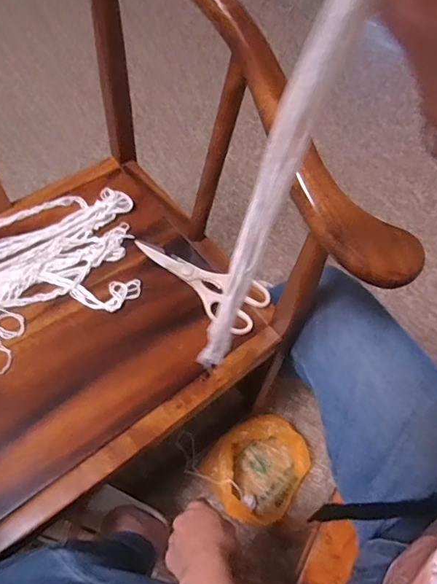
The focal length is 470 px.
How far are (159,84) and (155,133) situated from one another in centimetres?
25.3

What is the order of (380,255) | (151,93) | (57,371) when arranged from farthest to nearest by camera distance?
1. (151,93)
2. (57,371)
3. (380,255)

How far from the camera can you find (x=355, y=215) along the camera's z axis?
433 mm

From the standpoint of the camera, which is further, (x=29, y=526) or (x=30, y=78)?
(x=30, y=78)

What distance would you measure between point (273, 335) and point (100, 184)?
1.187 feet

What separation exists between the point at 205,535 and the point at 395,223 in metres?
1.118

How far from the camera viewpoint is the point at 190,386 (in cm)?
58.4

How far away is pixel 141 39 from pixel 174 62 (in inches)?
5.94

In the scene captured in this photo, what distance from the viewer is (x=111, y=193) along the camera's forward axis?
71.7cm

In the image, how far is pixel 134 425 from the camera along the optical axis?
0.554 meters

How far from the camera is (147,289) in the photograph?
0.649 metres

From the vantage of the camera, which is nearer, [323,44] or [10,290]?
[323,44]

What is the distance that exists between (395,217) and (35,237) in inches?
40.62

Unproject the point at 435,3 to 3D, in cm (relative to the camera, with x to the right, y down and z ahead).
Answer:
(8.3, -11.1, 17.9)

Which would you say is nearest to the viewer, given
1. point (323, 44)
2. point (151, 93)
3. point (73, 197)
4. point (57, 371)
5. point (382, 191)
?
point (323, 44)

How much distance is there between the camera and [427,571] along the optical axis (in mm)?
224

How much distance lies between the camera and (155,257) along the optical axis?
0.671 metres

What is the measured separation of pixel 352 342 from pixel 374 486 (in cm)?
16.3

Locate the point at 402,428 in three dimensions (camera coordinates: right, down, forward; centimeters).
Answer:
(19.8, 14.7, 50.2)

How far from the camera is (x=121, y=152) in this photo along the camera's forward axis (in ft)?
2.446

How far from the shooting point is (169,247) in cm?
70.1

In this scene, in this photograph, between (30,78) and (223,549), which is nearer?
(223,549)

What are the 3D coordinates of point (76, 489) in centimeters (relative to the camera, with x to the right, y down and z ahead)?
(-15.8, 22.0, 51.9)
